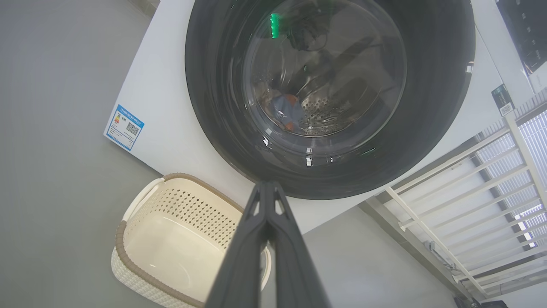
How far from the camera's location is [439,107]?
0.340m

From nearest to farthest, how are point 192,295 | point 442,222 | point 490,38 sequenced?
point 490,38 < point 192,295 < point 442,222

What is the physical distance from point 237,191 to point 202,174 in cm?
10.0

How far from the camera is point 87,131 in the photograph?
0.507m

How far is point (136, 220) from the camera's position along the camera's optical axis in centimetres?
40.9

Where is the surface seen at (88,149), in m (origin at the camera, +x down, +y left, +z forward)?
(-0.003, 0.442, 0.483)

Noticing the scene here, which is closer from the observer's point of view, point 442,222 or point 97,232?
point 97,232

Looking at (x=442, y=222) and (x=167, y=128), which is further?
(x=442, y=222)

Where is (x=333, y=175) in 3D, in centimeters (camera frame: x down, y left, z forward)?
(5.4, -12.9, 44.4)

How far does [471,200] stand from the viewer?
1.402 meters

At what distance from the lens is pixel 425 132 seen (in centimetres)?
36.9

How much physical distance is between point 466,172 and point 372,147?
1413 mm

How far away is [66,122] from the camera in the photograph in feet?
1.585

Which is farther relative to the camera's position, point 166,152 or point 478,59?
point 166,152

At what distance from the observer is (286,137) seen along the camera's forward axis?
1.516ft

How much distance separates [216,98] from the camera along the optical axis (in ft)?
1.276

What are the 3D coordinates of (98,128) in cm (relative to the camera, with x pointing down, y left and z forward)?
(-5.5, 45.4, 52.8)

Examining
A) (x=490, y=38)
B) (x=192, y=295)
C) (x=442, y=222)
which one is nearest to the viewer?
(x=490, y=38)

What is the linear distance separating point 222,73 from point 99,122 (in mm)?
410

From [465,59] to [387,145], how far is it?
175mm

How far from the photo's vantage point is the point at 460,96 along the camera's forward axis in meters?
0.319

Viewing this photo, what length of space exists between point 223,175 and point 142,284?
0.902ft

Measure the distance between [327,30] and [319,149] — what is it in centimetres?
23.0
